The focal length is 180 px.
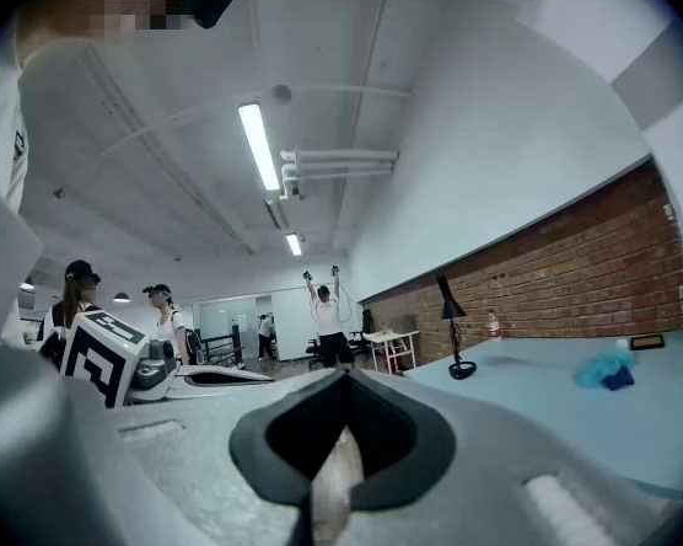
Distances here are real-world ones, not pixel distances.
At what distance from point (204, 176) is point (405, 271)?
3182 mm

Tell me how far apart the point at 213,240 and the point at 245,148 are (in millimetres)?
3026

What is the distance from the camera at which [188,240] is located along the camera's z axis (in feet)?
12.62

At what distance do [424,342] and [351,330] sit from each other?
120.52 inches

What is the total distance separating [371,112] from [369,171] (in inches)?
26.63

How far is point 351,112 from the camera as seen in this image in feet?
5.43

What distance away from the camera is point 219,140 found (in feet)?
5.90

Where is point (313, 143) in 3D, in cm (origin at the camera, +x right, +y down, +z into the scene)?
(-36.0, -168.9, 213.4)

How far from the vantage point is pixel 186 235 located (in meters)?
3.60

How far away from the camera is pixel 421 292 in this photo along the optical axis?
2156 millimetres

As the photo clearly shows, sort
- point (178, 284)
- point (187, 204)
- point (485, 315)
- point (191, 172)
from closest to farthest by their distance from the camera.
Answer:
point (485, 315), point (191, 172), point (187, 204), point (178, 284)

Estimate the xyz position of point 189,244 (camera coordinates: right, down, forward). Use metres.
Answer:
(-3.938, -0.779, 4.026)

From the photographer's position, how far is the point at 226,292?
4.96m

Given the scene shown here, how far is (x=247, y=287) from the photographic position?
5.09 metres

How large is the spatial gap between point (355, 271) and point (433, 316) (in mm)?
2939

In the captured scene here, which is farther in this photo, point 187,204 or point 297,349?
point 297,349

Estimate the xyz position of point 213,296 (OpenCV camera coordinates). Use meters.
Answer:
(-3.819, 0.689, 4.854)

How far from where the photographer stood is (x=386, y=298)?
3.37 m

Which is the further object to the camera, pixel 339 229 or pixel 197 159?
pixel 339 229

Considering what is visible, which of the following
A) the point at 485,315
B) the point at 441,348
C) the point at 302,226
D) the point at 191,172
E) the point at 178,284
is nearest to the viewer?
the point at 485,315

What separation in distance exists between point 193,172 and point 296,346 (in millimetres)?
4618

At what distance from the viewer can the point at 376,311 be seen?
404.8 centimetres

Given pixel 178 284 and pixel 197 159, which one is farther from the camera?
pixel 178 284
